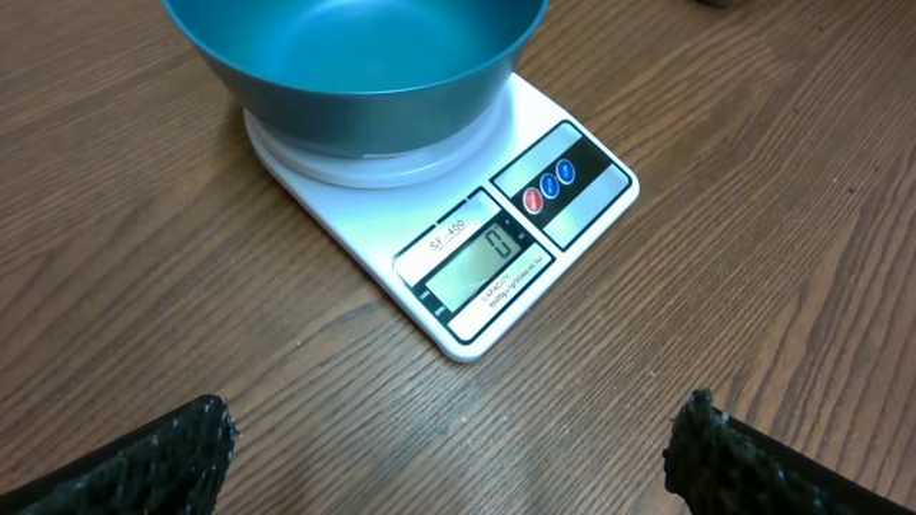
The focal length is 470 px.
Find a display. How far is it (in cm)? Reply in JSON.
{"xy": [488, 252], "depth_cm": 23.5}
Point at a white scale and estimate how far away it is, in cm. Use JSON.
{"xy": [468, 216], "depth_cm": 24.0}
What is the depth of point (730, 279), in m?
0.261
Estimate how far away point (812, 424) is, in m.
0.229
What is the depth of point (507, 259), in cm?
23.5
